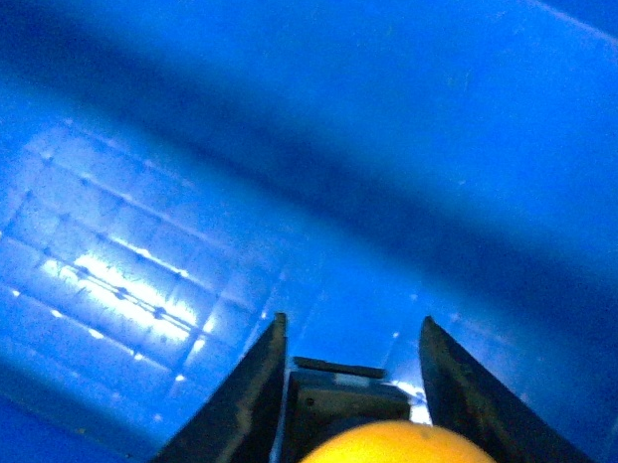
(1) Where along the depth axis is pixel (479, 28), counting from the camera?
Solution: about 8.2 in
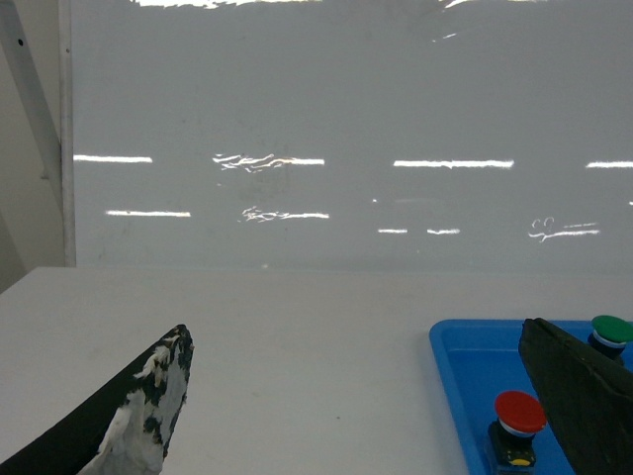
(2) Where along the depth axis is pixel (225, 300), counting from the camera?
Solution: about 23.1 in
